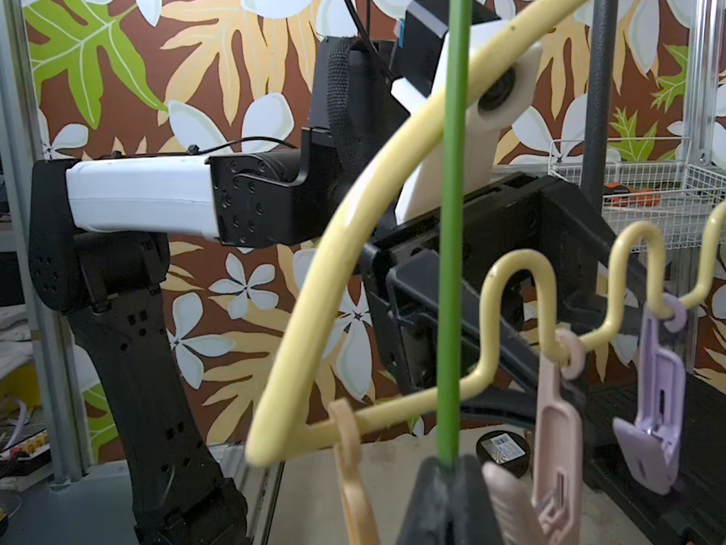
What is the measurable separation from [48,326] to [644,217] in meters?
0.85

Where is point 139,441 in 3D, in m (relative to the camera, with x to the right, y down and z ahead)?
(-0.194, 0.138, 0.483)

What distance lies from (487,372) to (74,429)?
0.80 meters

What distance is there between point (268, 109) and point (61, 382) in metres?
0.47

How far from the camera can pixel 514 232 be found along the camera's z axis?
203mm

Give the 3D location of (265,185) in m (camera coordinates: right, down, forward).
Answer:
(-0.057, -0.052, 0.300)

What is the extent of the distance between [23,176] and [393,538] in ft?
2.10

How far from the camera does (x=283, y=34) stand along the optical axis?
66.1 cm

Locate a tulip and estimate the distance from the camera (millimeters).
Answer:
(455, 165), 90 millimeters

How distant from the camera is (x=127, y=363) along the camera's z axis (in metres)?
0.47

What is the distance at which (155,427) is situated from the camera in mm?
485

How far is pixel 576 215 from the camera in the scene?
193mm

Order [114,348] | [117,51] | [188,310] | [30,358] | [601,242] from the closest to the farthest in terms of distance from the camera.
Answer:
[601,242] < [114,348] < [117,51] < [188,310] < [30,358]

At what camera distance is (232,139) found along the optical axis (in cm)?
70.0

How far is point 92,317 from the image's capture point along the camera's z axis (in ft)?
1.51

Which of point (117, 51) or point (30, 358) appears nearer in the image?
point (117, 51)

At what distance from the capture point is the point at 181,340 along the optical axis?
0.79m

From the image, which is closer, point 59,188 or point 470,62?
point 470,62
